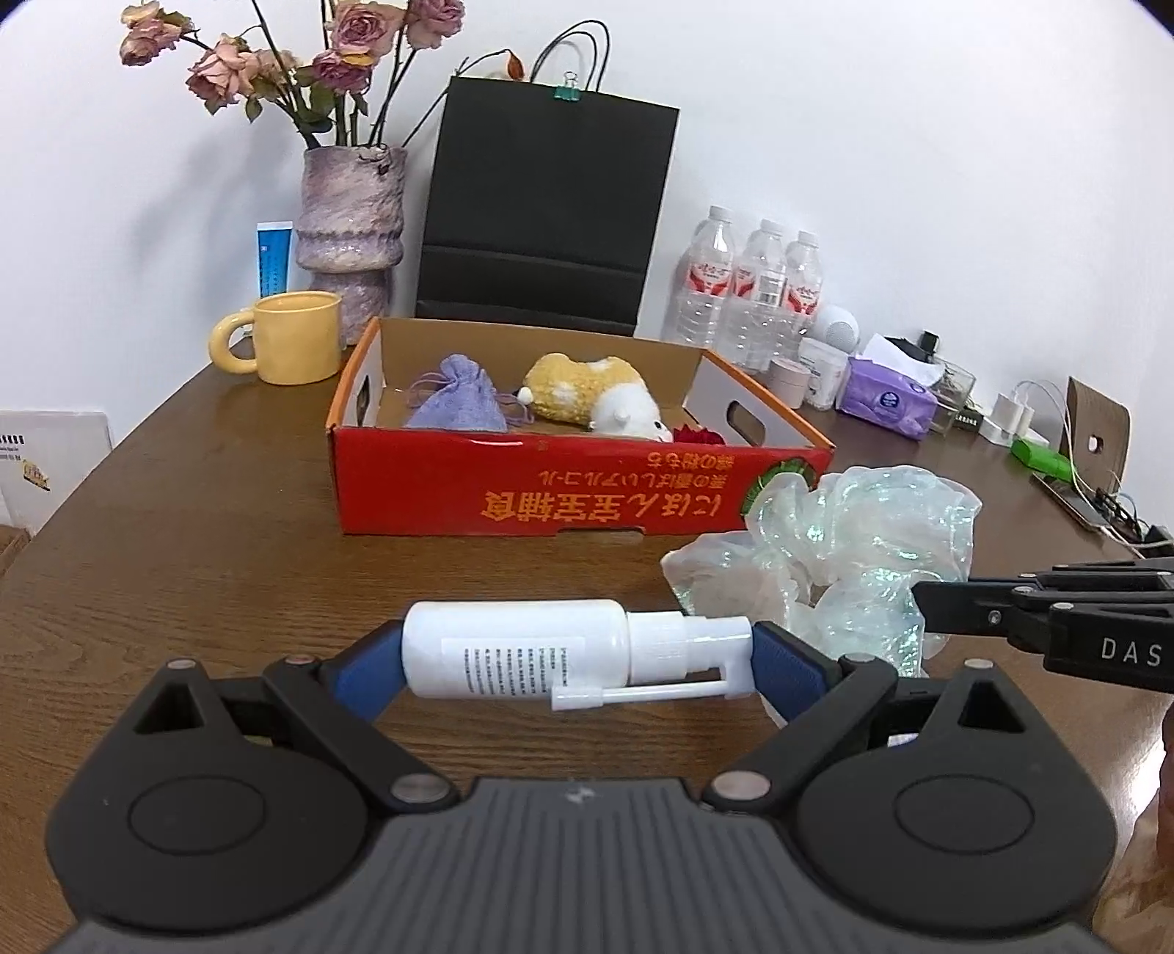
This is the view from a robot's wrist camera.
the white spray bottle at (557, 656) how wide Just about 1.1 in.
Which of these is closer to the viewer: the yellow mug at (290, 355) or the white spray bottle at (557, 656)? Should be the white spray bottle.
